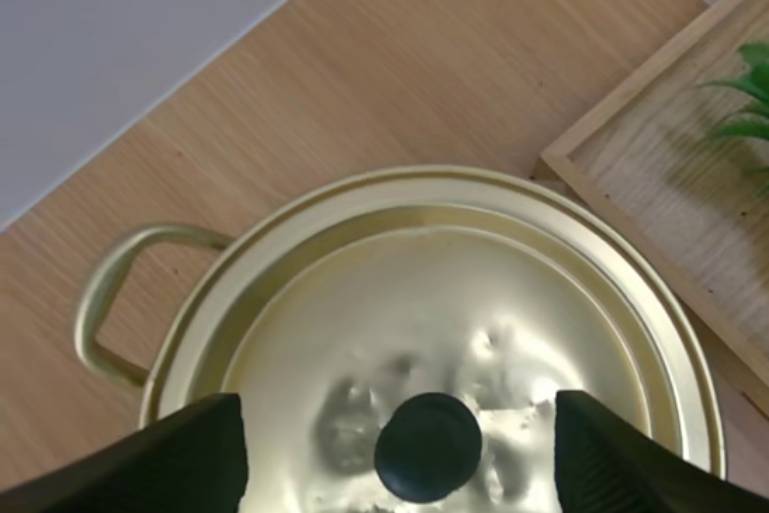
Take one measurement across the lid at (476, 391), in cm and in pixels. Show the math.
Real size ≈ 16.7 cm
Opposite edges: (144, 391), (713, 391)
Apparent size = 713 − 144 = 569 px
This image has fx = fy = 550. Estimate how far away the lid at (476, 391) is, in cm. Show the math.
Depth = focal length × real size ÷ apparent size = 550 × 16.7 ÷ 569 = 16.1 cm
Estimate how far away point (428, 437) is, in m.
0.133
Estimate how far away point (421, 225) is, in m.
0.176
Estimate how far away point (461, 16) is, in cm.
26.4
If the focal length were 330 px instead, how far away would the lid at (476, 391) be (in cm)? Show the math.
Depth = focal length × real size ÷ apparent size = 330 × 16.7 ÷ 569 = 9.7 cm
